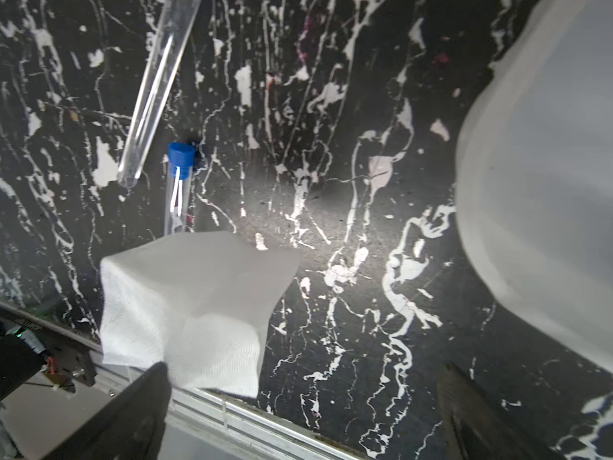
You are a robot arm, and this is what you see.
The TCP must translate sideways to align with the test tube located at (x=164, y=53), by 8.8 cm to the left.
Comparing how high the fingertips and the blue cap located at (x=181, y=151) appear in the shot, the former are lower.
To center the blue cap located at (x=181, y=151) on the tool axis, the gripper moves 8.2 cm to the left and 4.8 cm up.
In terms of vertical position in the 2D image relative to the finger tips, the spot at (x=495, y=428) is further down.
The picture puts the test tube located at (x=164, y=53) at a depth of 16.7 cm.
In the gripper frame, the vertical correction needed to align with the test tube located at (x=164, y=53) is 10.1 cm up.
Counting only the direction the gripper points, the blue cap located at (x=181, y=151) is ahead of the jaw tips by 11.3 cm.
